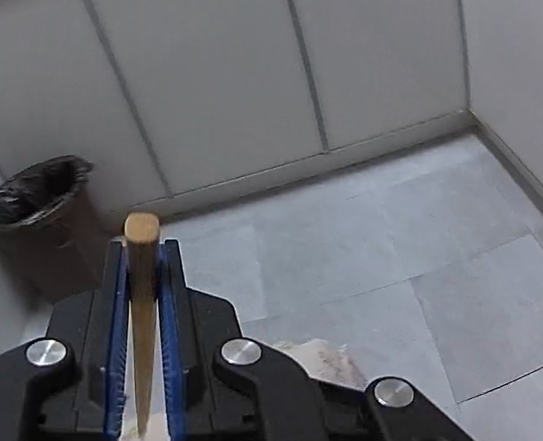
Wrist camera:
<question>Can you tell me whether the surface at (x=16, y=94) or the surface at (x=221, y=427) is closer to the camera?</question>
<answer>The surface at (x=221, y=427)</answer>
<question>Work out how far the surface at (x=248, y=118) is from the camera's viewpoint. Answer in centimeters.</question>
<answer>111.2 centimeters</answer>
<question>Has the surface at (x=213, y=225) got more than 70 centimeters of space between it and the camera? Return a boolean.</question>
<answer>True</answer>
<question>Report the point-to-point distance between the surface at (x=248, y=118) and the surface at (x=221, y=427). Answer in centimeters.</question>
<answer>107.3 centimeters</answer>
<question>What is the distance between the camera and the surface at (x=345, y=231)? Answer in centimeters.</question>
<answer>111.7 centimeters</answer>
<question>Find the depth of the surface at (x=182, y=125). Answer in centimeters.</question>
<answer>109.7 centimeters</answer>
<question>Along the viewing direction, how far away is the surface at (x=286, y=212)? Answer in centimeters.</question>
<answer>121.4 centimeters</answer>
